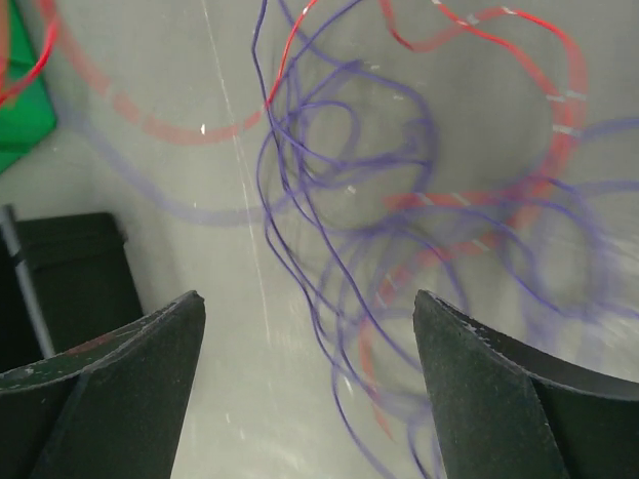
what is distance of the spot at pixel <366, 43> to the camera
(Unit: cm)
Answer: 21.1
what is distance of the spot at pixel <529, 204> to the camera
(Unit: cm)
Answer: 18.7
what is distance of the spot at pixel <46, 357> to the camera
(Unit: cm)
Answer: 25.2
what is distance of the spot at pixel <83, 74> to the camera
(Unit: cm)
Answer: 31.3
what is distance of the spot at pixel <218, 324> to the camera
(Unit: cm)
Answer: 28.8
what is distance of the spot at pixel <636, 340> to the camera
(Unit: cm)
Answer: 17.5
